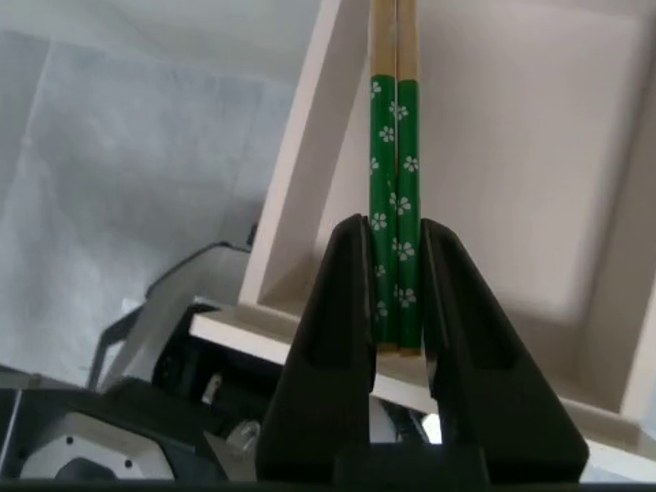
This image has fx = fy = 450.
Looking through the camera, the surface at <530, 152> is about 502 mm away.
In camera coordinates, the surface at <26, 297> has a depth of 1151 mm.
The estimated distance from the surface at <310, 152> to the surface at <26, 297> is 1029 mm.
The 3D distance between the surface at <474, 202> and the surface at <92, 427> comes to 437 mm.
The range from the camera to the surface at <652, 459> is 292 mm.
